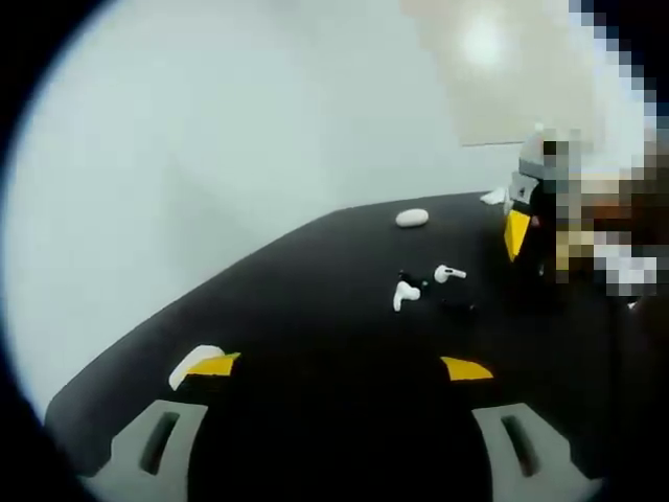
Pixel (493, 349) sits 0.109 m from the camera.
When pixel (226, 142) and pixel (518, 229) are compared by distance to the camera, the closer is pixel (518, 229).
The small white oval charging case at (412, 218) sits 0.389 m from the camera.
